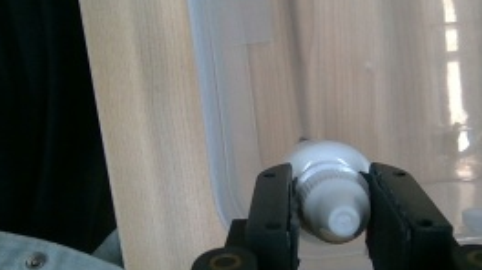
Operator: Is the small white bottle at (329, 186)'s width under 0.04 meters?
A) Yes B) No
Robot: A
